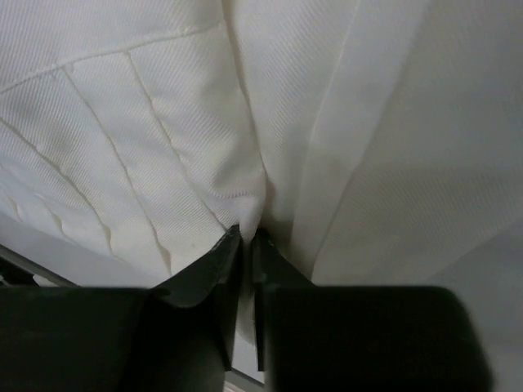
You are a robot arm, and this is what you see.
Operator: How far is the point at (297, 148) from where the picture was taken?
Robot: Estimated at 11.0 cm.
Operator: In this image, is the clothing @ (165, 123) over 8 cm away from the camera?
Robot: Yes
Operator: Taking depth into account, what's the distance between the point at (270, 71) and the clothing @ (165, 123)?
Robot: I'd say 4.8 cm.
Operator: Answer this for the image: the point at (40, 109) closer to the camera than the point at (270, 71)?
Robot: No
Operator: The point at (357, 50) closer than the point at (330, 292)?
Robot: No
